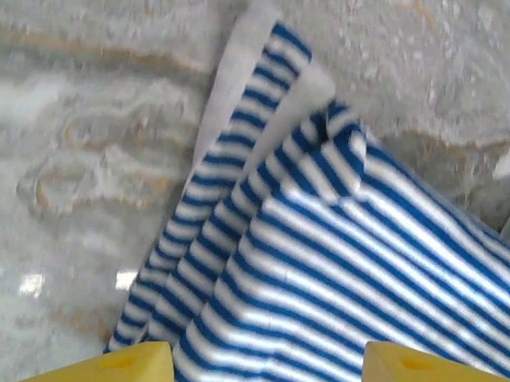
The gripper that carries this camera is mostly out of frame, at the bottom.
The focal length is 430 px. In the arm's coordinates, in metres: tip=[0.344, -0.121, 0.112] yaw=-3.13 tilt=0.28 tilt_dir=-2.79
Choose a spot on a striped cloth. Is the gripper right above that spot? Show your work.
Striped cloth: pixel (317, 253)
Spot straight below the gripper: (211, 223)
Offset right in the image ~ 0.036 m
Offset up in the image ~ -0.007 m
Image right, in the arm's axes = (cos(yaw), sin(yaw)) = (cos(-3.13), sin(-3.13)) = (-1.000, -0.012)
Image up, in the arm's axes = (-sin(yaw), cos(yaw)) = (0.012, -1.000)
Move = offset right * image right + offset up * image up = 0.036 * (-1.000, -0.012) + (-0.007) * (0.012, -1.000) = (-0.036, 0.007) m
Target = tip + move = (0.344, -0.121) + (-0.036, 0.007) = (0.308, -0.114) m
Length of the move = sqrt((-0.036)**2 + 0.007**2) = 0.037 m
Lined up (within 0.02 m)? 0.037 >= 0.02, so no
